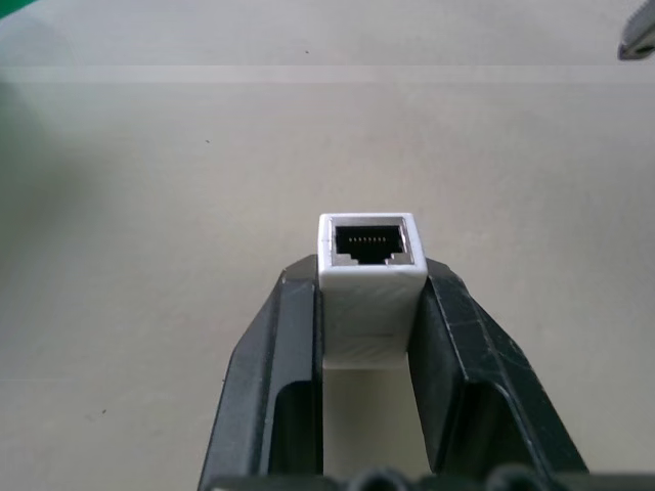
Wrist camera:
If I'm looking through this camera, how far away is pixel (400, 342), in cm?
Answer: Pixel (400, 342) sits about 8.7 cm away.
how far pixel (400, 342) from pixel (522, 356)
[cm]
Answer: I get 2.8 cm.
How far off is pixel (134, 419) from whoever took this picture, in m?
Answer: Somewhere near 0.092 m.
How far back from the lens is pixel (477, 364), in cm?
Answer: It's 6.2 cm away.
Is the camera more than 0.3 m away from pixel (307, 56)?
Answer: nope
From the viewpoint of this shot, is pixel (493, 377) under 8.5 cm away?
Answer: yep
